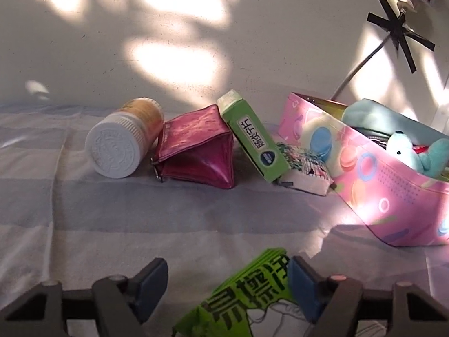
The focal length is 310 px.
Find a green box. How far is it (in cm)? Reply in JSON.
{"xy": [254, 144], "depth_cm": 26.3}
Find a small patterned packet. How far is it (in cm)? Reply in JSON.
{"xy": [305, 170], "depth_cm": 29.3}
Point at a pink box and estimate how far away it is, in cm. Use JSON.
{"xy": [397, 193], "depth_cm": 23.3}
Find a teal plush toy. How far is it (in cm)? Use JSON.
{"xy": [415, 157], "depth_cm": 29.9}
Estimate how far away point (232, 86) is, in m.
0.470
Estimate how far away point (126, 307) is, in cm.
8.0
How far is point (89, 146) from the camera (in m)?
0.231
